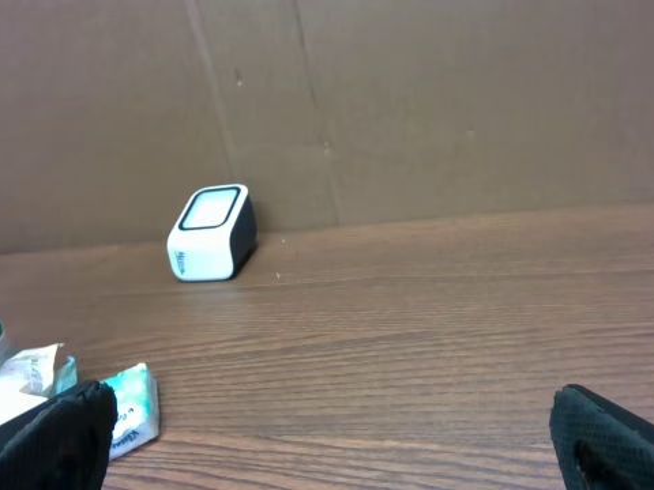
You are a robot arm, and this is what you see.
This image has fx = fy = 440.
1. What's the z-distance of pixel (158, 458) from the camera?
That's 330 mm.
2. What's the z-distance of pixel (233, 309) from the camera?
That's 499 mm.
3. What's the z-distance of pixel (388, 214) from the camera?
That's 633 mm.
4. What's the z-distance of pixel (59, 272) from the camera?
That's 708 mm.
5. What's the z-distance of pixel (476, 26) from the camera?
That's 500 mm.
6. What's the z-distance of pixel (329, 80) from the camera?
That's 569 mm.
7. Depth of pixel (459, 470) from the viewer?
Looks like 272 mm.
